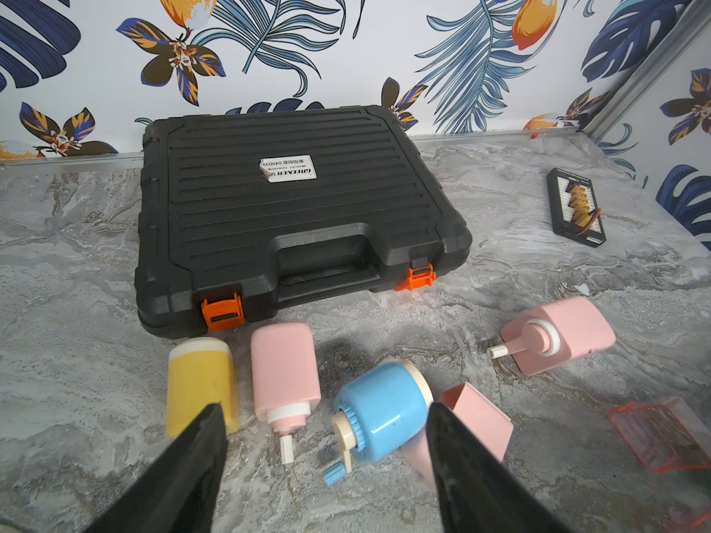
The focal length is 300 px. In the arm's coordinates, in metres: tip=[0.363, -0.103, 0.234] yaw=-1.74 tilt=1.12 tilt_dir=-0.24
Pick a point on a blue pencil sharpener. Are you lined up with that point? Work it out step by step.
Blue pencil sharpener: at (382, 411)
Where the gripper would land if lowered straight down: (294, 467)
Error right in the picture ≈ 0.062 m
Error up in the picture ≈ 0.030 m
Picture right, in the arm's axes = (cos(yaw), sin(yaw)) = (cos(-1.74), sin(-1.74)) = (-0.168, -0.986)
Picture up, in the arm's axes = (-sin(yaw), cos(yaw)) = (0.986, -0.168)
Move = error right × picture right + error up × picture up = 0.062 × (-0.168, -0.986) + 0.030 × (0.986, -0.168) = (0.019, -0.066) m
Goal = tip + move = (0.363, -0.103) + (0.019, -0.066) = (0.382, -0.169) m
Distance to move = √(0.019² + (-0.066)²) = 0.069 m
Lined up (within 0.02 m)? 0.069 ≥ 0.02, so no
